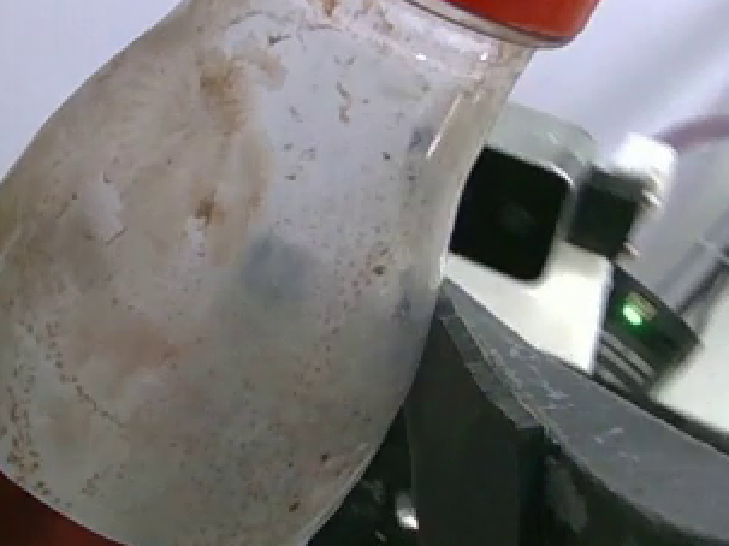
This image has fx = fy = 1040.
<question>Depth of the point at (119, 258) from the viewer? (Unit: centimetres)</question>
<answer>9.5</answer>
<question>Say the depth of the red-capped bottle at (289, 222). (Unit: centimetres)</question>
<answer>9.6</answer>
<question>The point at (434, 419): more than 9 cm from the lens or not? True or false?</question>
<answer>True.</answer>
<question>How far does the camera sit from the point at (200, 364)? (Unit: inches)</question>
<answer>3.9</answer>
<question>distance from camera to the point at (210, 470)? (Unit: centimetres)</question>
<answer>10.4</answer>
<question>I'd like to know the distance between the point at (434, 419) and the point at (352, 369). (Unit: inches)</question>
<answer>0.8</answer>
